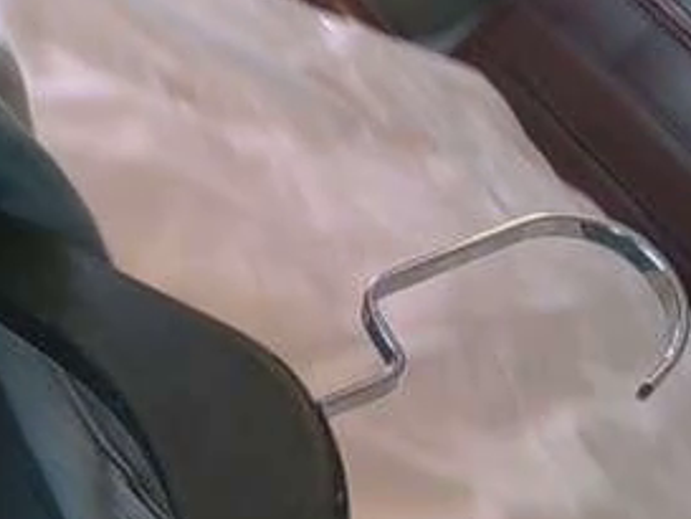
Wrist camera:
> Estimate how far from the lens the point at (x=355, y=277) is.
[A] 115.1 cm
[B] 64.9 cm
[B] 64.9 cm
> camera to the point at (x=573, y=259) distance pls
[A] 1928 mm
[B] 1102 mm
[B] 1102 mm
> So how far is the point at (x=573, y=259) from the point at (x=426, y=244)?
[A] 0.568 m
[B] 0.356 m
[B] 0.356 m
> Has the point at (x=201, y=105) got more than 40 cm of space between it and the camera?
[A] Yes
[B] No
[A] Yes
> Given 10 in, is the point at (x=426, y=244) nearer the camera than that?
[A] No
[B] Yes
[A] No
